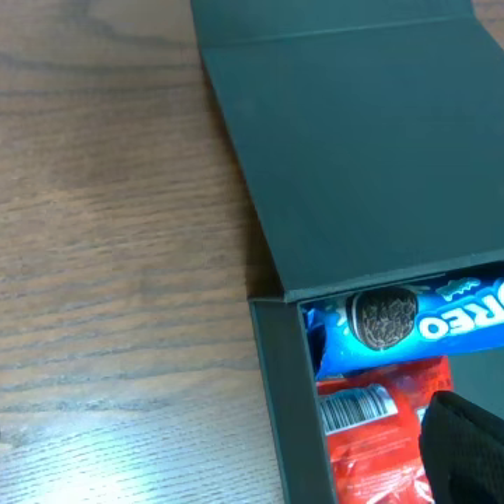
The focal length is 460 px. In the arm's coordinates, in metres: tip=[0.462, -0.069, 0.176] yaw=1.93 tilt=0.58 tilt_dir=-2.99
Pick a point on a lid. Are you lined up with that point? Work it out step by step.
Lid: at (420, 170)
Spot straight below the gripper: (160, 342)
Error right in the picture ≈ 0.134 m
Error up in the picture ≈ 0.096 m
Picture right, in the arm's axes = (cos(yaw), sin(yaw)) = (cos(1.93), sin(1.93)) = (-0.352, 0.936)
Picture up, in the arm's axes = (-sin(yaw), cos(yaw)) = (-0.936, -0.352)
Move = error right · picture right + error up · picture up = 0.134 · (-0.352, 0.936) + 0.096 · (-0.936, -0.352) = (-0.137, 0.092) m
Target = tip + move = (0.462, -0.069) + (-0.137, 0.092) = (0.325, 0.023) m
Distance to move = √((-0.137)² + 0.092²) = 0.165 m
Lined up (within 0.02 m)? 0.165 ≥ 0.02, so no
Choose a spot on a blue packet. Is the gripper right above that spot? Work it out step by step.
Blue packet: at (501, 305)
Spot straight below the gripper: (160, 342)
Error right in the picture ≈ 0.193 m
Error up in the picture ≈ 0.025 m
Picture right, in the arm's axes = (cos(yaw), sin(yaw)) = (cos(1.93), sin(1.93)) = (-0.352, 0.936)
Picture up, in the arm's axes = (-sin(yaw), cos(yaw)) = (-0.936, -0.352)
Move = error right · picture right + error up · picture up = 0.193 · (-0.352, 0.936) + 0.025 · (-0.936, -0.352) = (-0.091, 0.172) m
Target = tip + move = (0.462, -0.069) + (-0.091, 0.172) = (0.371, 0.103) m
Distance to move = √((-0.091)² + 0.172²) = 0.195 m
Lined up (within 0.02 m)? 0.195 ≥ 0.02, so no
